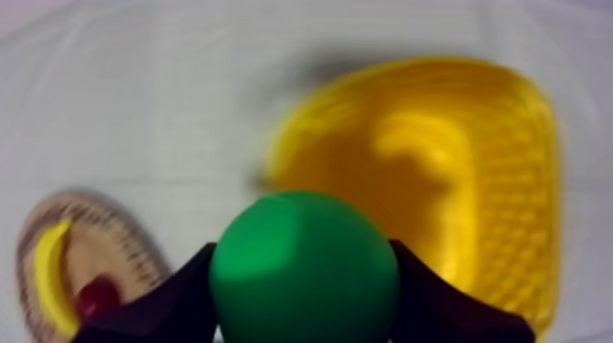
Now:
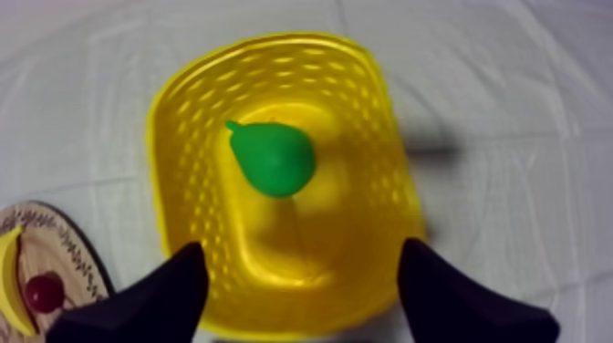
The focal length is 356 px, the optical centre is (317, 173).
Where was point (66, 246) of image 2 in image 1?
[124, 254]
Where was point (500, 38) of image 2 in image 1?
out of view
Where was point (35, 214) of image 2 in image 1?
[86, 211]
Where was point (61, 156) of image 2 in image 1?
[117, 144]
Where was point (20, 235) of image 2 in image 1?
[68, 231]
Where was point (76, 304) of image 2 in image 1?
hidden
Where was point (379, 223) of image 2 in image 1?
[504, 269]
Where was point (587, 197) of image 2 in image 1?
out of view
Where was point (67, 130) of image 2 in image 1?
[124, 113]
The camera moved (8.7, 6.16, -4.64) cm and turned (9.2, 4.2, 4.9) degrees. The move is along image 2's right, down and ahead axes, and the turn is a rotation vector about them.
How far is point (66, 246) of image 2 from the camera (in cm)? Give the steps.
Match in image 1: (124, 254)
Lens distortion: too large to triangulate
Depth ≈ 33.3 cm
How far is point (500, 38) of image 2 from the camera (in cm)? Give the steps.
Match in image 1: out of view, so can't triangulate
Depth ≈ 34.2 cm
